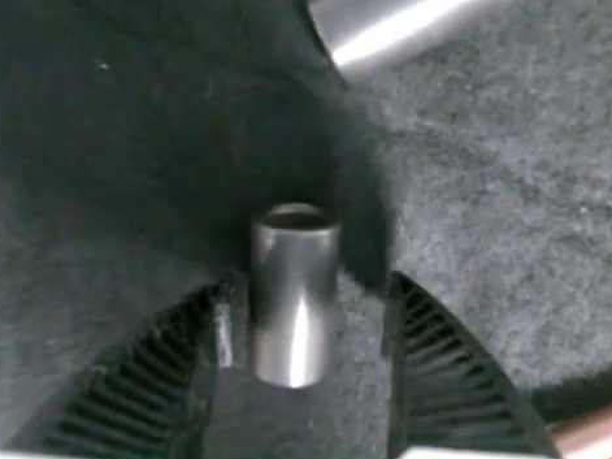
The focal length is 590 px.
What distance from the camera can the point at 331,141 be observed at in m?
0.139

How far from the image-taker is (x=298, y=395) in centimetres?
16.1

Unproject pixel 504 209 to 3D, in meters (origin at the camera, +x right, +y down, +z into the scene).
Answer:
(0.047, -0.005, 0.144)

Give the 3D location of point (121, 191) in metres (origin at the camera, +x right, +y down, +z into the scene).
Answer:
(-0.046, -0.009, 0.145)

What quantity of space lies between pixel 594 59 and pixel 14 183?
0.141 m

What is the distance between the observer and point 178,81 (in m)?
0.136

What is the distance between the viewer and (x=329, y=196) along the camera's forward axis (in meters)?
0.143

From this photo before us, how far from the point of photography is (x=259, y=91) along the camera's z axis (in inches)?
5.35

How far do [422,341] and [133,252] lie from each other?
7.9cm

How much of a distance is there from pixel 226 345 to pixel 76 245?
0.057 metres

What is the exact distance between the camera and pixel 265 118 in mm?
138

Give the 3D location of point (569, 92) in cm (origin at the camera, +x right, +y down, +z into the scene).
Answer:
(5.8, -3.0, 13.3)

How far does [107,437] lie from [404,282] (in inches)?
2.66

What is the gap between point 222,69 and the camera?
135 mm

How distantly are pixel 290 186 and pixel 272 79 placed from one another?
0.026 metres

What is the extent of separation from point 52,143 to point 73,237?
0.025 meters

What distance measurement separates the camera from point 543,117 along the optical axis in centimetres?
13.5

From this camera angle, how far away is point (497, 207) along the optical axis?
144mm
